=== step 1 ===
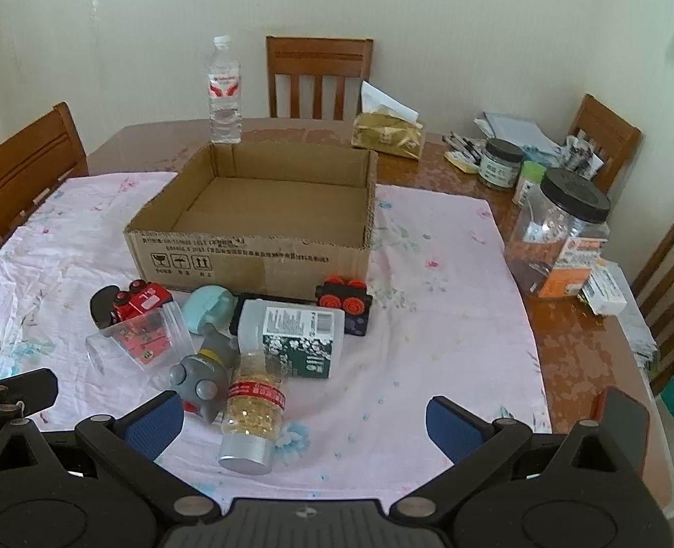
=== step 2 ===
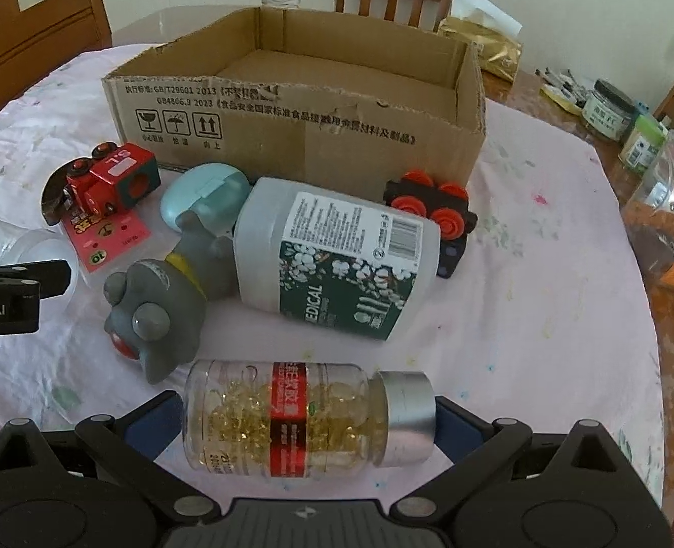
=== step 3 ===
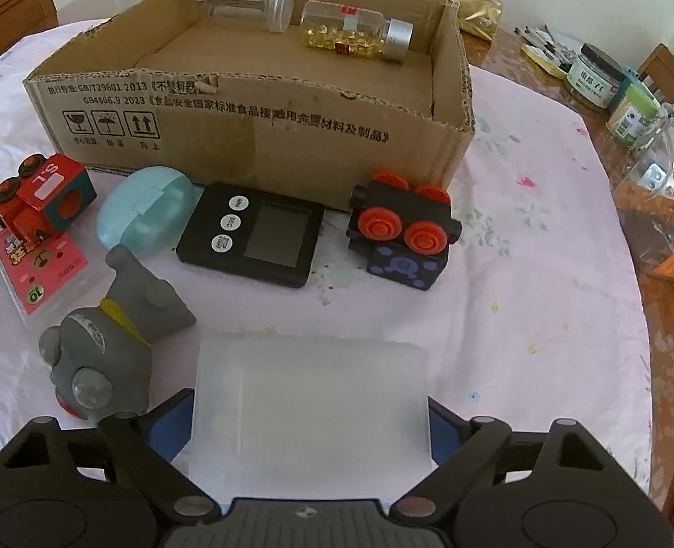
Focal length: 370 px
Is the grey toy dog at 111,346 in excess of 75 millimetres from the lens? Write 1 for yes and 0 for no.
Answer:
1
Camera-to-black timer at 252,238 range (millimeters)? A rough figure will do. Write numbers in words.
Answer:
One hundred eighty-six millimetres
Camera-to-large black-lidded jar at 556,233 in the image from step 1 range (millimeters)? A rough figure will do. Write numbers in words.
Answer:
Three hundred sixty-six millimetres
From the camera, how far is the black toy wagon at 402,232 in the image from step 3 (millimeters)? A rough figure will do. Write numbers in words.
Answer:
One hundred sixty-seven millimetres
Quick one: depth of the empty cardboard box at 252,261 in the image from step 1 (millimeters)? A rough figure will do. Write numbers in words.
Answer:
Three hundred fifty-three millimetres
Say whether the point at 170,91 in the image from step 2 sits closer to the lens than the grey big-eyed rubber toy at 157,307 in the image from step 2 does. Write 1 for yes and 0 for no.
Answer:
0
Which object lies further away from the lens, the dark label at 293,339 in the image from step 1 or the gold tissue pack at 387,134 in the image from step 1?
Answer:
The gold tissue pack
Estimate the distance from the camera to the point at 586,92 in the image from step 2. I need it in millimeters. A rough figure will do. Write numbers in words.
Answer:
Five hundred six millimetres
